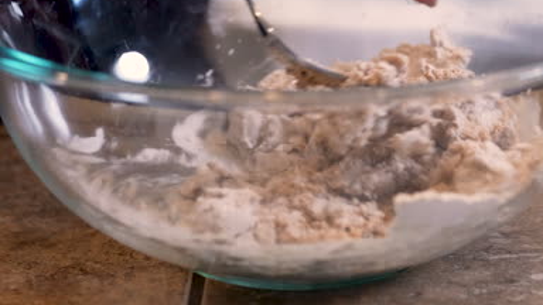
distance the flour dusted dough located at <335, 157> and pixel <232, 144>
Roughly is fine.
46 millimeters
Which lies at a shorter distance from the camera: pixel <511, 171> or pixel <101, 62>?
pixel <511, 171>
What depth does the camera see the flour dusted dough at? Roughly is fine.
463 millimeters
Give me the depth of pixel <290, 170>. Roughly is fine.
475 millimeters
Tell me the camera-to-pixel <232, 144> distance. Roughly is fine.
483 millimeters
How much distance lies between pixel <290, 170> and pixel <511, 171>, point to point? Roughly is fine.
86 millimeters
